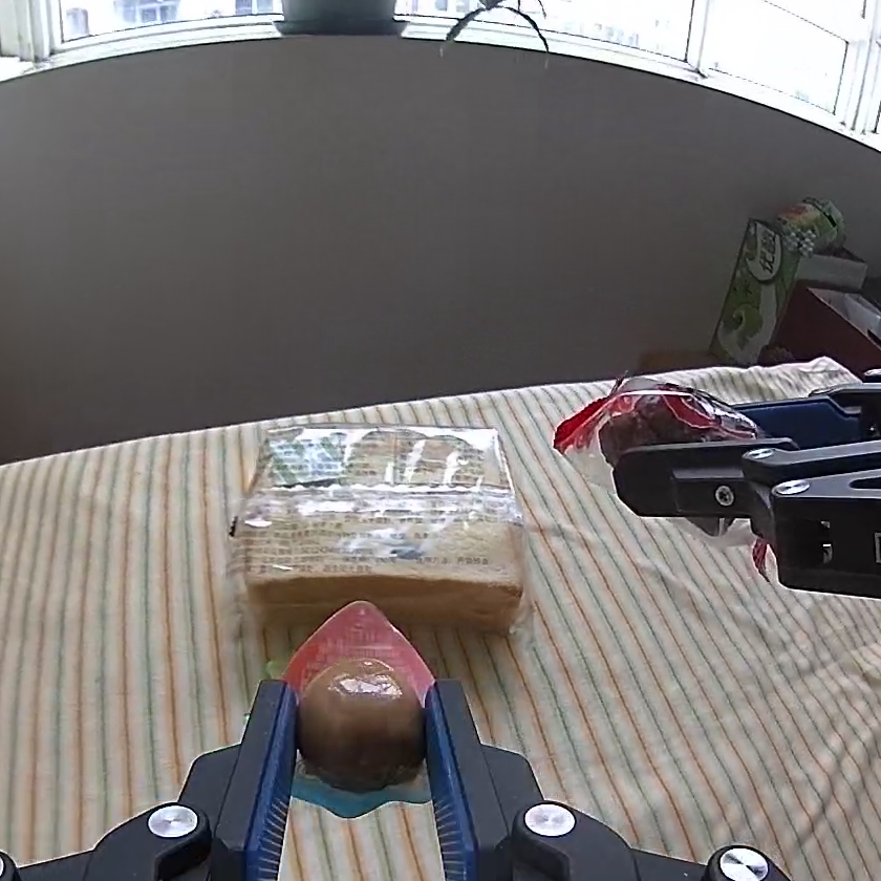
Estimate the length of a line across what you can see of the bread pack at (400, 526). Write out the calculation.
Physical size ~ 11.1 cm
Edge pixels: (232, 523), (522, 529)
Size in pixels = sqrt((522 - 232)**2 + (529 - 523)**2) = 290 px
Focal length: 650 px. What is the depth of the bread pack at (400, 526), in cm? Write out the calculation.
Depth = focal length * physical size / size in pixels = 650 * 11.1 / 290 = 24.9 cm
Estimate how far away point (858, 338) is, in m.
0.628
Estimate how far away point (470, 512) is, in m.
0.243
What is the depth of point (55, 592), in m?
0.256
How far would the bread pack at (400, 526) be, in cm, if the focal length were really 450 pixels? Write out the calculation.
Depth = focal length * physical size / size in pixels = 450 * 11.1 / 290 = 17.2 cm
